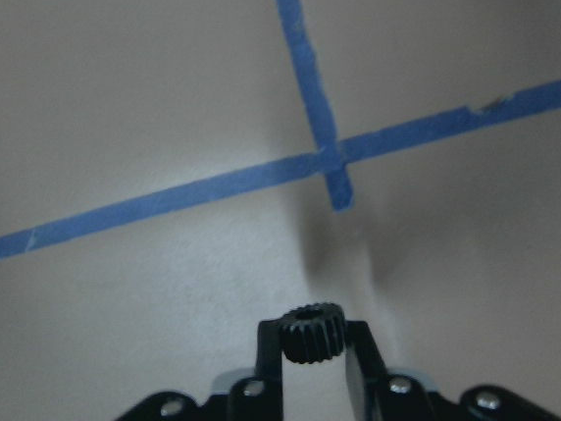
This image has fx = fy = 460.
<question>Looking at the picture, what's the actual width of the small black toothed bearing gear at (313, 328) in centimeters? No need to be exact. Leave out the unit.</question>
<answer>2</answer>
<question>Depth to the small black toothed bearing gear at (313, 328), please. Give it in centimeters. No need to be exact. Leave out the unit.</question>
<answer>14</answer>
